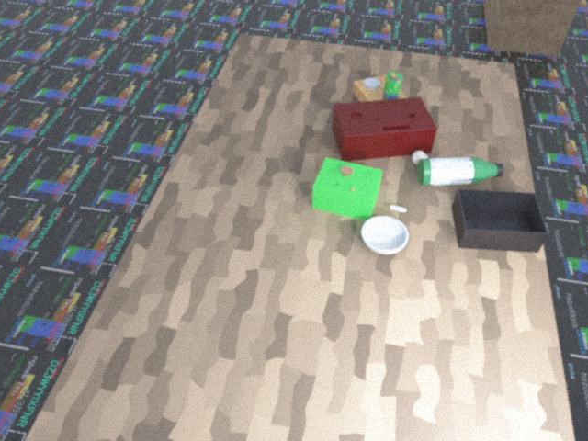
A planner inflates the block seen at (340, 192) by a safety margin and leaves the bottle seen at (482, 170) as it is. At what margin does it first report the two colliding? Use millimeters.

91

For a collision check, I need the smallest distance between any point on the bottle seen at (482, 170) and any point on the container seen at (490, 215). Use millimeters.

51

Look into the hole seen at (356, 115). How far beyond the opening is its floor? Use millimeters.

5

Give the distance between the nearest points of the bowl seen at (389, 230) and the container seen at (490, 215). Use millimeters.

100

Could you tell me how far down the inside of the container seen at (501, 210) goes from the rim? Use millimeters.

52

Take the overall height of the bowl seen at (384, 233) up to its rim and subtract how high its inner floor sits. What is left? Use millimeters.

23

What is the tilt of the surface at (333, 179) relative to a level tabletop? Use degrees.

2

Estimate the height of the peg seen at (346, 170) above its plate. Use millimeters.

7

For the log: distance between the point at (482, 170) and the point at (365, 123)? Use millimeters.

268

